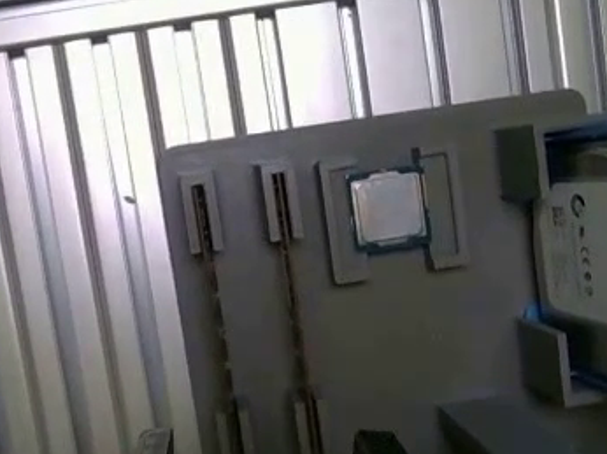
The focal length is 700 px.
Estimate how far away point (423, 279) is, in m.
0.333
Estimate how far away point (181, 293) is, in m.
0.334
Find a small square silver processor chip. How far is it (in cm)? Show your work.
Location: (390, 212)
Edges: (384, 170), (393, 245)
Size in the image = √((393 − 384)² + (245 − 170)²) = 76 px
True size ≈ 3.5 cm
Distance from the camera = focal length × true size / size in the image = 700 × 3.5 / 76 = 32.2 cm
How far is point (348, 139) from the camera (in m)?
0.327
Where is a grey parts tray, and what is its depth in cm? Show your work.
Location: (371, 337)
Edges: (188, 351), (531, 300)
Size in the image = √((531 − 188)² + (351 − 300)²) = 347 px
True size ≈ 16.9 cm
Distance from the camera = focal length × true size / size in the image = 700 × 16.9 / 347 = 34.1 cm
